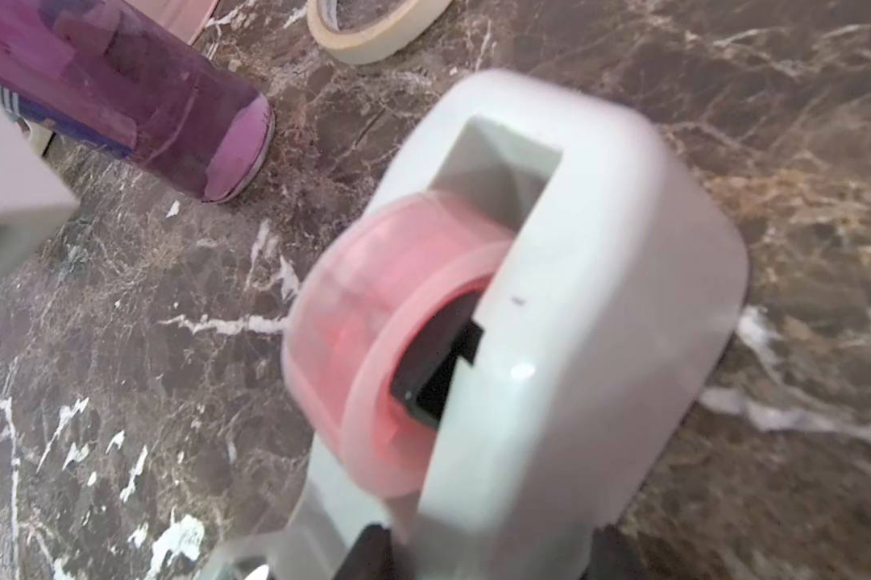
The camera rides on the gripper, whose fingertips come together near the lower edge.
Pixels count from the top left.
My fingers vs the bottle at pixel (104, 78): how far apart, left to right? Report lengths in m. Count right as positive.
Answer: -0.133
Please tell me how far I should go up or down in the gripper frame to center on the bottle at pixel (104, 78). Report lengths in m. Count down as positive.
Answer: -0.054
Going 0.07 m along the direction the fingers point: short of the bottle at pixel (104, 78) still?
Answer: Yes.
